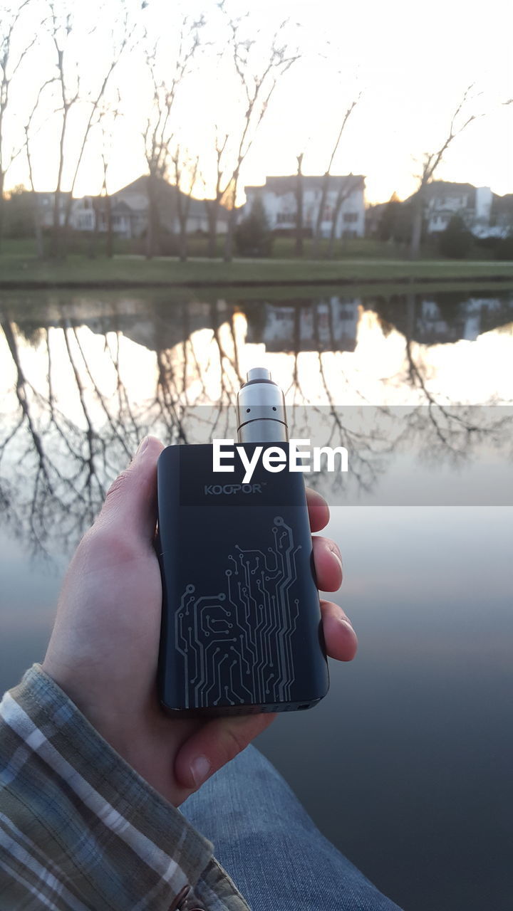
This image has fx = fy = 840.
Q1. I'd like the distance from the camera to the black vape mod at (239, 573).
A1. approximately 281 mm

Q2. How far away does pixel (105, 571) sit from the point where this was shot?
A2. approximately 284 mm

Q3. Depth of pixel (28, 635) from the viewer?
A3. approximately 379 mm

